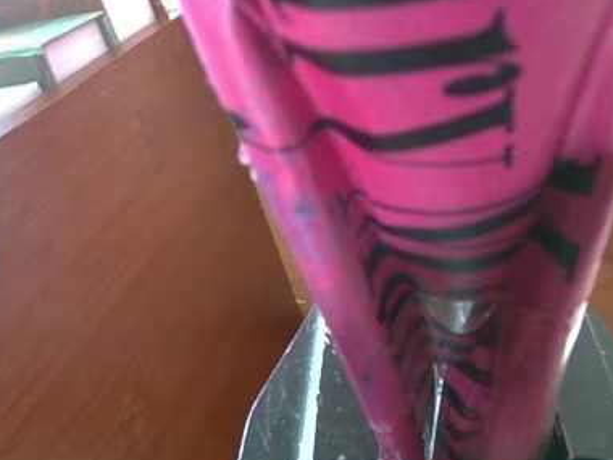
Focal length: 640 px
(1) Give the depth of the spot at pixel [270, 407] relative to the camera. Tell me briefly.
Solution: Maybe 72 millimetres.
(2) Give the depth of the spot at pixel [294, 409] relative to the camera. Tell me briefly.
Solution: Maybe 69 millimetres.
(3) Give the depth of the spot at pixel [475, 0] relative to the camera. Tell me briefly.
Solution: Maybe 44 millimetres.
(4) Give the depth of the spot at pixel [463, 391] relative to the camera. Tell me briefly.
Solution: Maybe 58 millimetres.
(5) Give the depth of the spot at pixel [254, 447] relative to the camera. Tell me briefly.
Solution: Maybe 68 millimetres.
